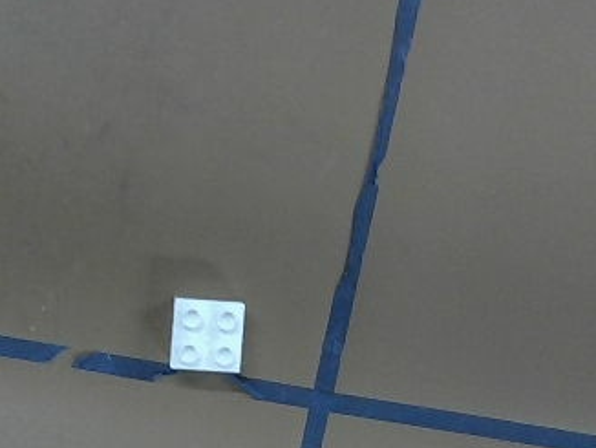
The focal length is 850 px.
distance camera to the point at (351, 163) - 39.7 cm
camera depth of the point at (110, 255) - 38.3 cm
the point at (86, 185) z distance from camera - 38.0 cm
